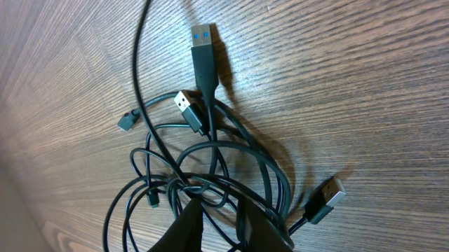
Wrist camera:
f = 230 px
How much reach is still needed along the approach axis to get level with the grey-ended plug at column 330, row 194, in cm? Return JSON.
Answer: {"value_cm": 3.1}
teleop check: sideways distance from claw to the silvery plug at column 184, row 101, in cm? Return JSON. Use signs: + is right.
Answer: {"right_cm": -2.6}
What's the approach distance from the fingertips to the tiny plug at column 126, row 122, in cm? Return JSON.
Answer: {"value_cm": 12.2}
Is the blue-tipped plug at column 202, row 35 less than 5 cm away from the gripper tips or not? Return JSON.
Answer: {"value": false}
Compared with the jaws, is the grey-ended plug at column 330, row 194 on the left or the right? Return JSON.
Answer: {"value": "right"}
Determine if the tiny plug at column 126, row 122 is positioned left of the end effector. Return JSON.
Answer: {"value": true}
